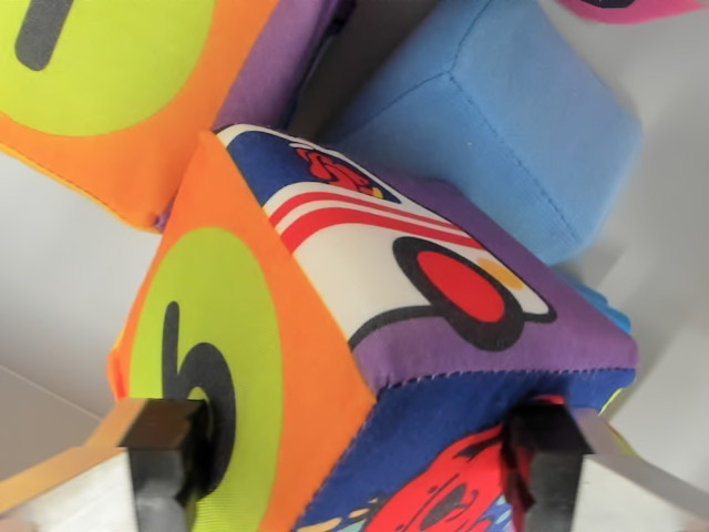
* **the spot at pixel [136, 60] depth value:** 120 mm.
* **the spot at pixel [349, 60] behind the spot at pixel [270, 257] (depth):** 98 mm.
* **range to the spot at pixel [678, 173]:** 203 mm.
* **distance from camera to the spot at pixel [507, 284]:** 108 mm.
